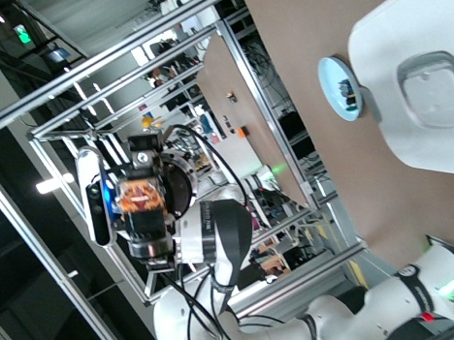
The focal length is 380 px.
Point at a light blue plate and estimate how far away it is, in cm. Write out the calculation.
Pixel: (337, 78)
Endpoints: (327, 57), (354, 119)
Size in the image = sqrt((354 - 327)**2 + (119 - 57)**2) = 68 px
Real size ~ 17.9 cm
Distance from the camera = focal length * real size / size in the image = 380 * 17.9 / 68 = 100.0 cm
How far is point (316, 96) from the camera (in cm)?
121.7
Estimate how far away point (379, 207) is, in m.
1.230
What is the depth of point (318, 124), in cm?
133.6
